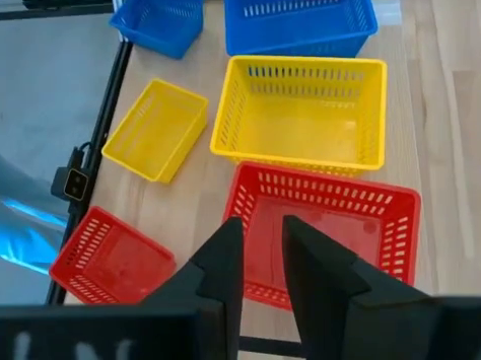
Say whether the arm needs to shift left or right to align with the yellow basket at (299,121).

Right.

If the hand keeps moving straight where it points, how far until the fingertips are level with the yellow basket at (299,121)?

About 27.0 cm.

